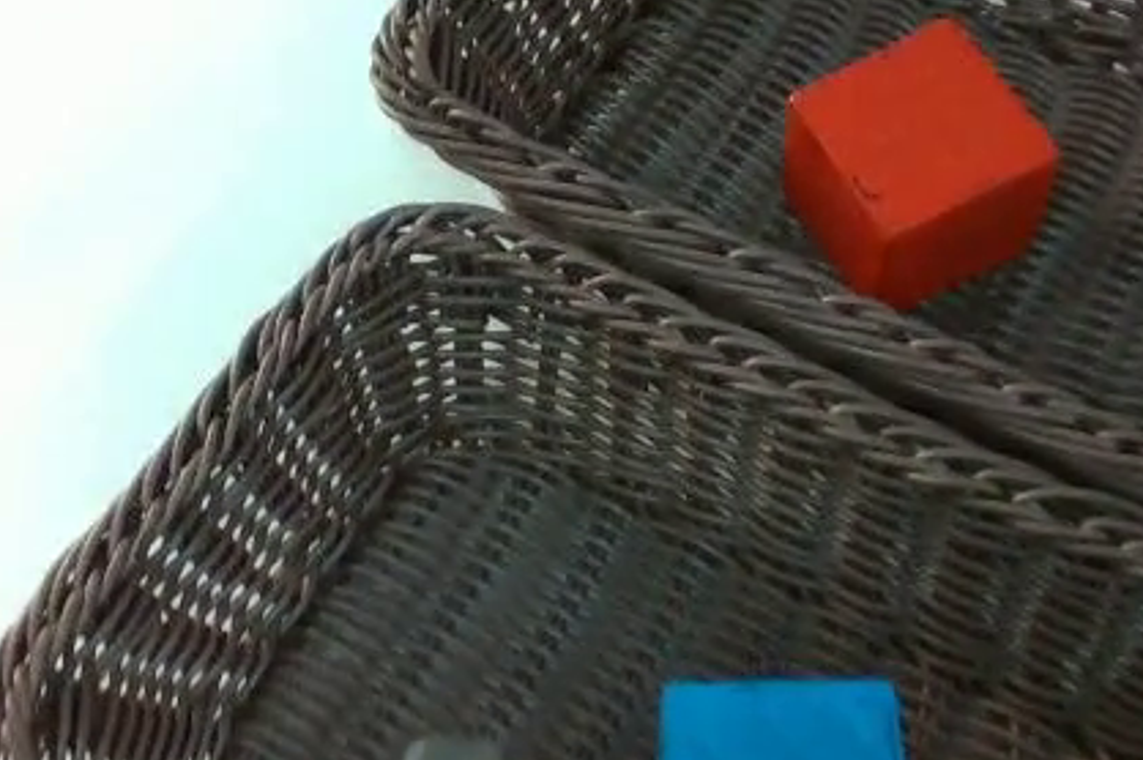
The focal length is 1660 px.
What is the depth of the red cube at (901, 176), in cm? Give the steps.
Actual span ≈ 6.3 cm
Edge pixels: (806, 226), (1027, 111)
Span in the image = √((1027 − 806)² + (226 − 111)²) = 249 px
Depth = focal length × actual span ÷ span in the image = 1660 × 6.3 ÷ 249 = 42.0 cm
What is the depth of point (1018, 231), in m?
0.443
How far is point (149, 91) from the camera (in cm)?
53.7
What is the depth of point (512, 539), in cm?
43.2
